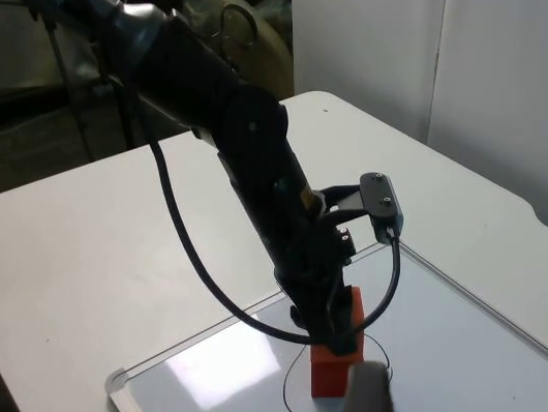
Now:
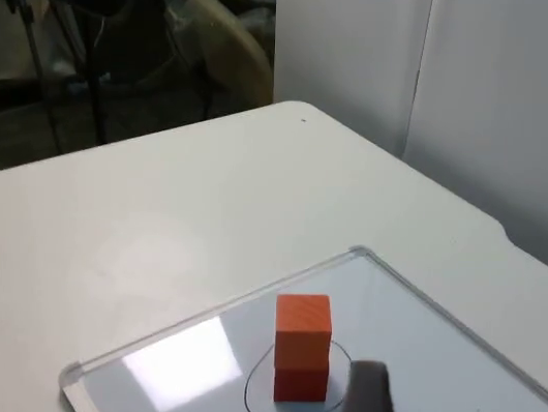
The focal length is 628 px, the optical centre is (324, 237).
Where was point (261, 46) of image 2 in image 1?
[279, 36]
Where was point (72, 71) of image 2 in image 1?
[96, 74]
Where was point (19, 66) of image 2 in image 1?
[45, 72]
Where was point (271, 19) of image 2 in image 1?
[287, 7]
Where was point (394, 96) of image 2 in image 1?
[415, 81]
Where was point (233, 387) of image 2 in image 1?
[271, 383]
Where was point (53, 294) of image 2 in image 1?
[94, 301]
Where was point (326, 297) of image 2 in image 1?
[357, 289]
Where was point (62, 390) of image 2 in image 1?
[109, 396]
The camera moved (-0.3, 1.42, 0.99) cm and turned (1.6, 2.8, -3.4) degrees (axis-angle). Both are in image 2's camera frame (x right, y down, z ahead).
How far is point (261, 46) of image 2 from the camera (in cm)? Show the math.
Same point in image 1: (279, 36)
Lens distortion: small
Without the rotation = (279, 36) rotated by (-1.6, -2.8, 3.4) degrees = (260, 51)
Parallax in y = 51 − 46 = 5 px, too small to triangulate
Depth by eye ≈ 182.7 cm
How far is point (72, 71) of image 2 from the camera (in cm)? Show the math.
Same point in image 1: (96, 74)
Lens distortion: small
Without the rotation = (96, 74) rotated by (-1.6, -2.8, 3.4) degrees = (72, 75)
Parallax in y = 75 − 71 = 4 px, too small to triangulate
Depth by eye ≈ 236.3 cm
